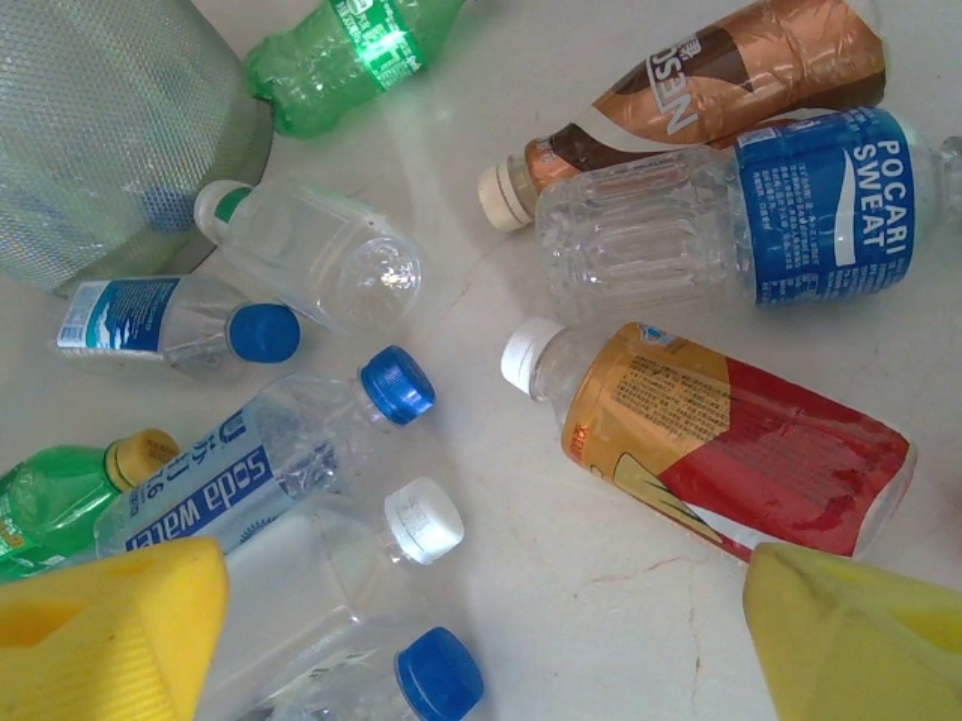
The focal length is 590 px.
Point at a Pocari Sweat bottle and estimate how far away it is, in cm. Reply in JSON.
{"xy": [737, 211], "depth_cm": 19.5}
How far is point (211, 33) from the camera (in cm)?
37.7
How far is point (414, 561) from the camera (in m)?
0.221
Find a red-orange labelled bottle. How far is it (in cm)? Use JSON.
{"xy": [737, 452], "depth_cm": 16.9}
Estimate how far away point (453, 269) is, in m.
0.307
